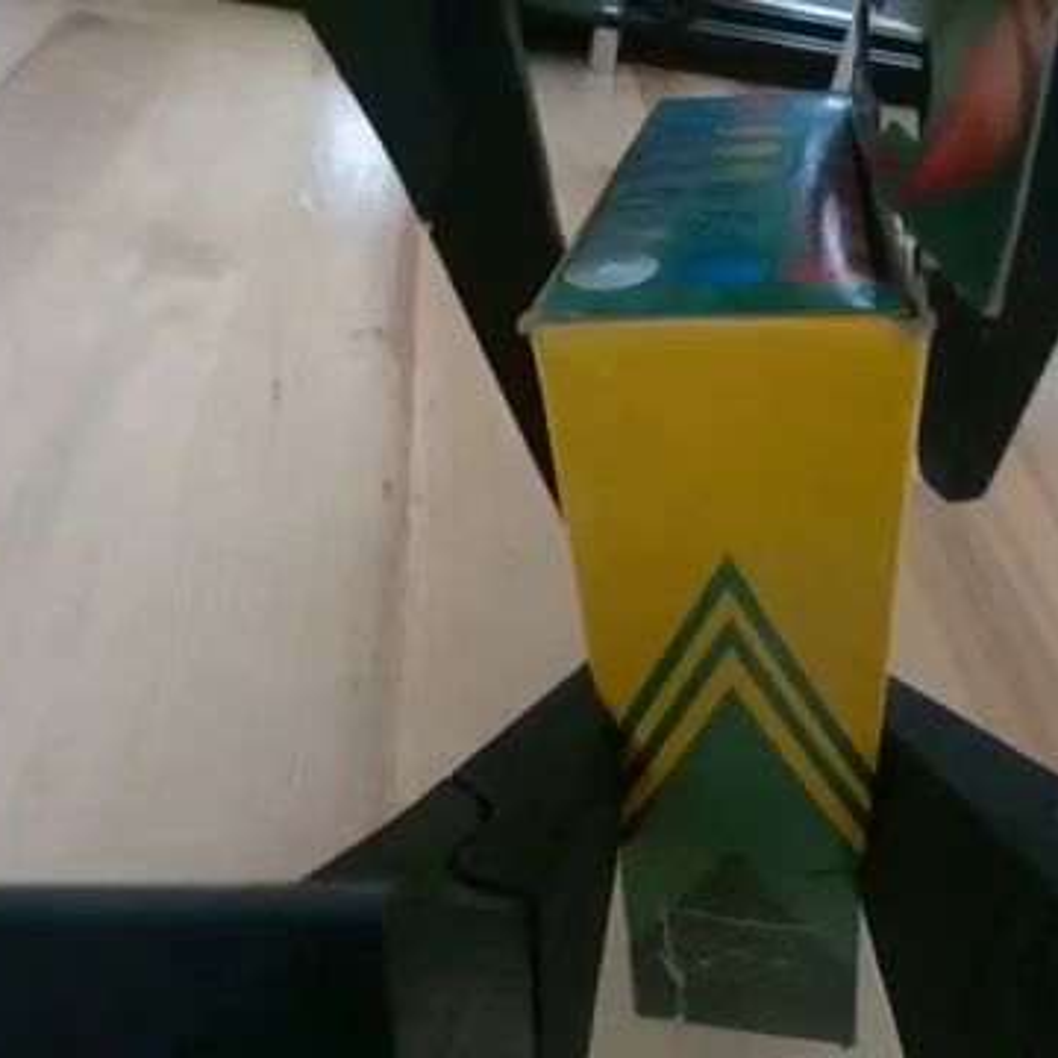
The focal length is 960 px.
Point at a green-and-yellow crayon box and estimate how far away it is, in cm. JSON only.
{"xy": [727, 321], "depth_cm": 6.4}
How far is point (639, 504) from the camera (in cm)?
7.3
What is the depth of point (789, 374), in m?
0.066
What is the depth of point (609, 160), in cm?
36.6
